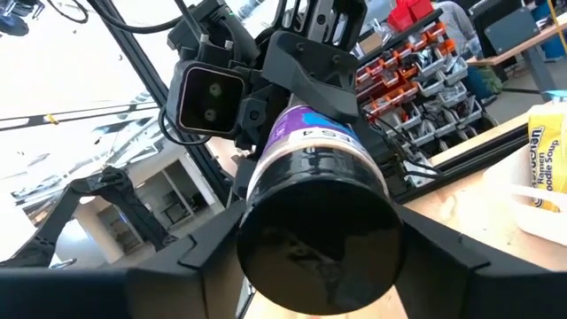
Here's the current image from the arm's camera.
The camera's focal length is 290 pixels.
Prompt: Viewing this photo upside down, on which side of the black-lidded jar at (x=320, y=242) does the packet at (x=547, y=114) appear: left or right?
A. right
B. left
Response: B.

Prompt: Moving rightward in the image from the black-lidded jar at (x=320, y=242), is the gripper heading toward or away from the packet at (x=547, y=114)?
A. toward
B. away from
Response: A.

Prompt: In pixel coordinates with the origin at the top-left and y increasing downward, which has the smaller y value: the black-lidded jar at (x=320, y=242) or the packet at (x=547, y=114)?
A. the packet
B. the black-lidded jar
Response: A.

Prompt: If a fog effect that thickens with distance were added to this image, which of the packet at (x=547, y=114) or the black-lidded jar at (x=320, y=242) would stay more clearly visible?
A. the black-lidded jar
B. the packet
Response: A.

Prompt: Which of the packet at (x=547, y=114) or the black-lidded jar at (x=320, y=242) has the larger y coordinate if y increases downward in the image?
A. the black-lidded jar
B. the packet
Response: A.

